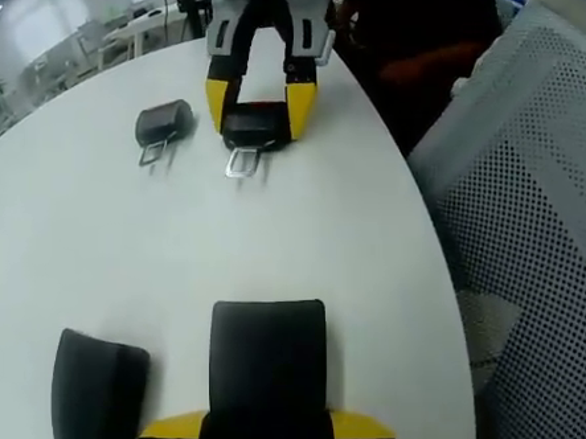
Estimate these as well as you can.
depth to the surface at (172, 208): 18.8cm
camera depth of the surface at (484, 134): 15.9cm
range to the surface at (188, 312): 14.2cm
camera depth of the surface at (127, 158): 23.0cm
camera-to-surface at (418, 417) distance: 10.5cm
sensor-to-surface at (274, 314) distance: 10.6cm
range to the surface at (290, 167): 20.7cm
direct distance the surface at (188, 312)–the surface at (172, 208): 8.1cm
